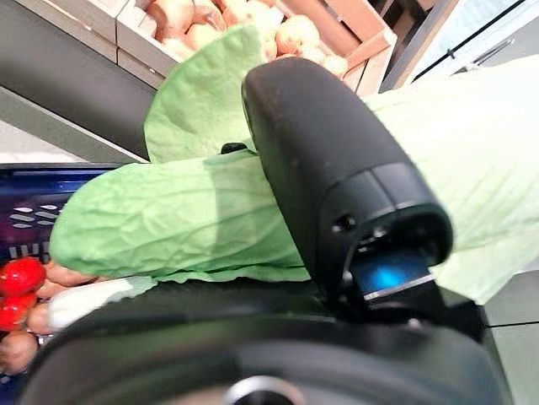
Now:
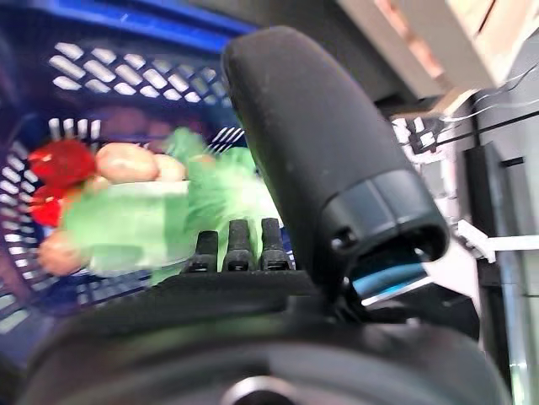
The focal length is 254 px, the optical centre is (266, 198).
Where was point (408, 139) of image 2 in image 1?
hidden
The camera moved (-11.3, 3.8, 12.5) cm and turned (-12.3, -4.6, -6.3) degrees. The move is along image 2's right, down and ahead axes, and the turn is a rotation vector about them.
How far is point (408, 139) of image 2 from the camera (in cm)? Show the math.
Match in image 1: hidden, so can't triangulate
Estimated depth ≈ 98.5 cm
